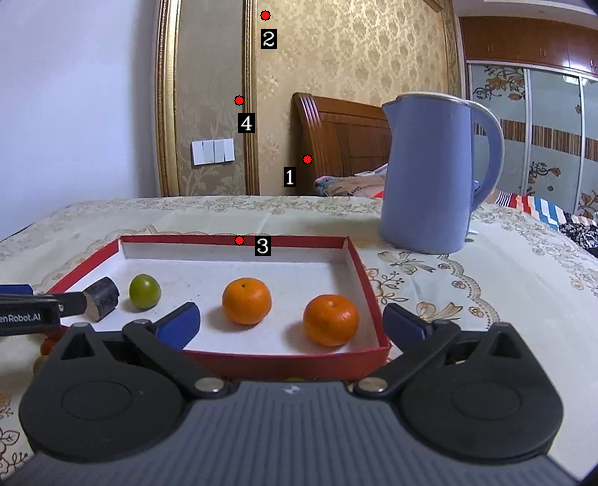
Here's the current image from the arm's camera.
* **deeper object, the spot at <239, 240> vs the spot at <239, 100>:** the spot at <239, 100>
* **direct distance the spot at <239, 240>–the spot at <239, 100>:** 34.4 inches
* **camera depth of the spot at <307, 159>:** 48.8 inches
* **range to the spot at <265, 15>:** 38.4 inches
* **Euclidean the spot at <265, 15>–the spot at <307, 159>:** 29.2 inches
